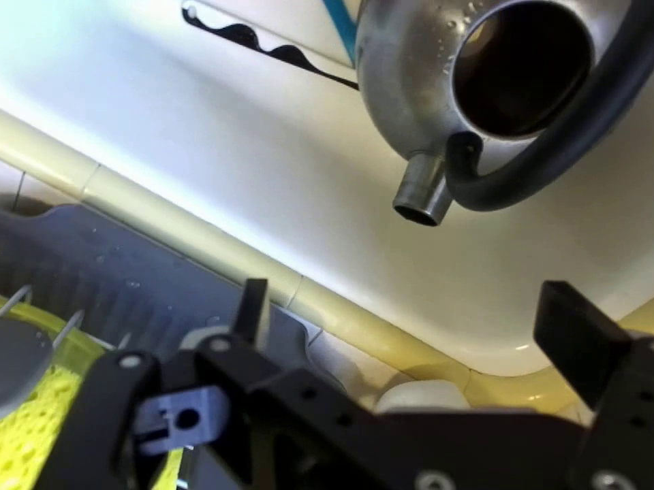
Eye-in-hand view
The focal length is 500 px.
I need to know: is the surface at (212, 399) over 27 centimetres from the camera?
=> no
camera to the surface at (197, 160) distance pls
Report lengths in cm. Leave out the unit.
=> 34.9
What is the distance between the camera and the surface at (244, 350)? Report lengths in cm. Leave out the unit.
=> 11.3
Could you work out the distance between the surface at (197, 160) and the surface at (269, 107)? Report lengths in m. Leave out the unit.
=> 0.100
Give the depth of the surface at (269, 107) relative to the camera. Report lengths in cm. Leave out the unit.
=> 41.9
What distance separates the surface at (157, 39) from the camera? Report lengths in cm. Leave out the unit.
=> 39.1
